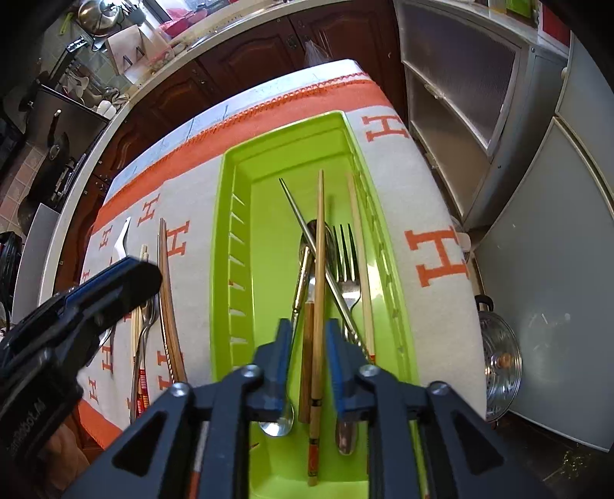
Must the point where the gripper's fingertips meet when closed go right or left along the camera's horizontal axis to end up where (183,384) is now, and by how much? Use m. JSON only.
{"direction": "left", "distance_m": 0.045}

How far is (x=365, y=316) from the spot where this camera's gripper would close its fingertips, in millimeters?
43

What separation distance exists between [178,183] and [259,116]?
0.152m

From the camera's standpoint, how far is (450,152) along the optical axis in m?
0.607

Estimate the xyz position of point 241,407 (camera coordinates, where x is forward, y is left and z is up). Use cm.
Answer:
(6.2, 2.1, -4.5)

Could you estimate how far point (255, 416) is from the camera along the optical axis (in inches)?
2.62

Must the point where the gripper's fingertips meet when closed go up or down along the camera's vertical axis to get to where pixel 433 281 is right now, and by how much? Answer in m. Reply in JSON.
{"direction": "up", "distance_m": 0.025}

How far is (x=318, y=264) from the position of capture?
155 mm

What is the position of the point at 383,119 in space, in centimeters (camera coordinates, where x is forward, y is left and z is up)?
(21.2, -8.3, 15.8)

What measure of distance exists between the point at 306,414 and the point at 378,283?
104 mm

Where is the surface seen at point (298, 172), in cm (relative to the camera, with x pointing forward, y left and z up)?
(21.6, 0.9, 8.9)

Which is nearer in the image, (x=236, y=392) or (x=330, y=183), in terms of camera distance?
(x=236, y=392)

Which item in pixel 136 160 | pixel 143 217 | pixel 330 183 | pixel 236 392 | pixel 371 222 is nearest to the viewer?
pixel 236 392

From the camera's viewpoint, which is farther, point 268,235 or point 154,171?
point 154,171

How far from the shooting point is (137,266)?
0.085 m

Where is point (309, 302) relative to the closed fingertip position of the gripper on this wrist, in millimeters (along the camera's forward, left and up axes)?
(25, 0, 11)

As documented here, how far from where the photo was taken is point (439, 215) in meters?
0.163

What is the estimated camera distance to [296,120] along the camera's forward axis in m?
0.253

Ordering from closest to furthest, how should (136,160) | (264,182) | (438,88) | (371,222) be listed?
(371,222) → (264,182) → (136,160) → (438,88)

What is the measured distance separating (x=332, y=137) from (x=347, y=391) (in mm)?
201

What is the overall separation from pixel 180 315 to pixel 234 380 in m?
0.172

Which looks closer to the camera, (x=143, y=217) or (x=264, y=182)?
(x=264, y=182)

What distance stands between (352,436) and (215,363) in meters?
0.102

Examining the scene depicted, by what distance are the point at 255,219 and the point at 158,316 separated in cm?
15.5

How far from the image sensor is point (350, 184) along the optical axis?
0.621ft

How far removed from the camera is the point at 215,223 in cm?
16.7

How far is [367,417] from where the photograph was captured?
0.213 ft
